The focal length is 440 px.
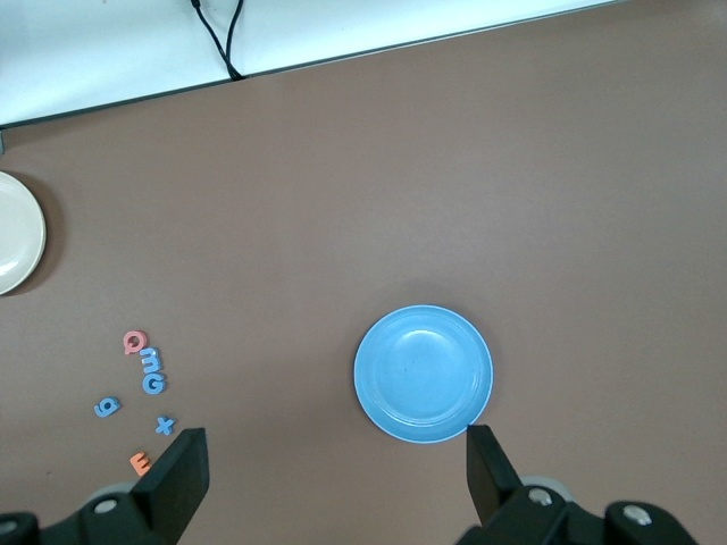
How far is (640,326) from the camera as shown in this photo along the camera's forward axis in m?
0.639

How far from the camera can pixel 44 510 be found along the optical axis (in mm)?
670

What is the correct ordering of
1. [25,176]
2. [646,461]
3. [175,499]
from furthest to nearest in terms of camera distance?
[25,176] → [646,461] → [175,499]

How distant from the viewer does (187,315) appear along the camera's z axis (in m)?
0.669

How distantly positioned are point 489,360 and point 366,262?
226mm

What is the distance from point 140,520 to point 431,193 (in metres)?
0.606

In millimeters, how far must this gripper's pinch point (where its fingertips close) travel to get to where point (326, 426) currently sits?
522

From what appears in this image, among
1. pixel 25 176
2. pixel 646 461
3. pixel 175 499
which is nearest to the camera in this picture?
pixel 175 499

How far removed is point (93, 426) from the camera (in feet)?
2.199

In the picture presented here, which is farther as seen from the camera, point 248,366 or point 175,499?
point 248,366

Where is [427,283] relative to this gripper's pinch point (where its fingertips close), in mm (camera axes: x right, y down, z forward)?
(102, -46, 491)

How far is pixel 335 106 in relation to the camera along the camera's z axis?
0.669 metres

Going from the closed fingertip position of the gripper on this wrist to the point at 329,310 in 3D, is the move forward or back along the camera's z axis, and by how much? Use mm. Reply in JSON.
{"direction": "forward", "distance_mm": 496}

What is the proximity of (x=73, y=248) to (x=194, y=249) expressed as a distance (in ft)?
0.641

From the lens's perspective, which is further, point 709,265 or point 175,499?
point 709,265

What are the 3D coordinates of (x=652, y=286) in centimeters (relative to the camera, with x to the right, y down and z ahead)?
(42.0, 1.8, 63.9)

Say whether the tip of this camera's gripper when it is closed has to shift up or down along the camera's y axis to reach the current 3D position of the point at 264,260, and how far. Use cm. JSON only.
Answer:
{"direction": "up", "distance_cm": 8.0}

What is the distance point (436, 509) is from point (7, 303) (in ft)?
2.403

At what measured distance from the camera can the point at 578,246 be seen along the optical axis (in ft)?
2.120

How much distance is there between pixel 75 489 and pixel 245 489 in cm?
26.6

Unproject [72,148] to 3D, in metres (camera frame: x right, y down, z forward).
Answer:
(-0.463, -0.199, 0.685)

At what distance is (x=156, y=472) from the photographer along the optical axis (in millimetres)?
118

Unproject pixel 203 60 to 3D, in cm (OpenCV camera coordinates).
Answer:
(-24.8, -32.7, 66.8)

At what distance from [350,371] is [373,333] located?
7.3 centimetres

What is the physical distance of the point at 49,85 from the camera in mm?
674

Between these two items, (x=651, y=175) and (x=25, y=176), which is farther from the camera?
(x=25, y=176)

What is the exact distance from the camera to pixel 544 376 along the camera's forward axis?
2.109 feet
